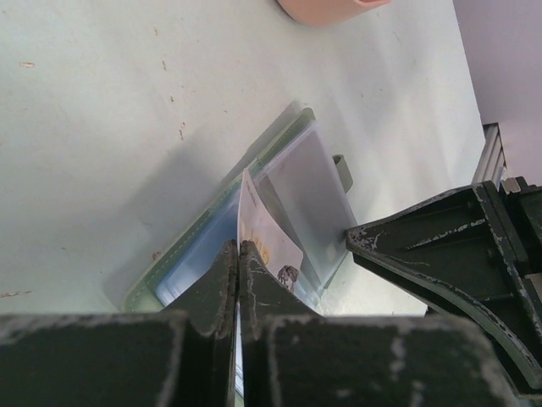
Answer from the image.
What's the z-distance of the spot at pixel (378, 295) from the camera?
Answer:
0.301 m
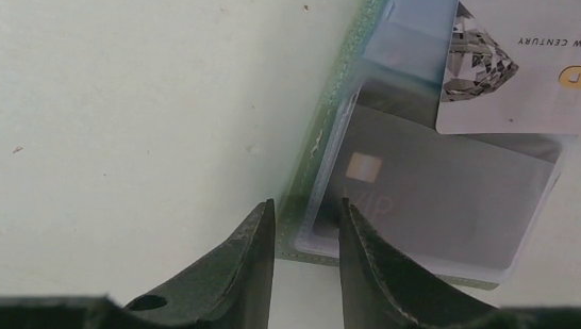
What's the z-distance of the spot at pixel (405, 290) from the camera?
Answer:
0.078 m
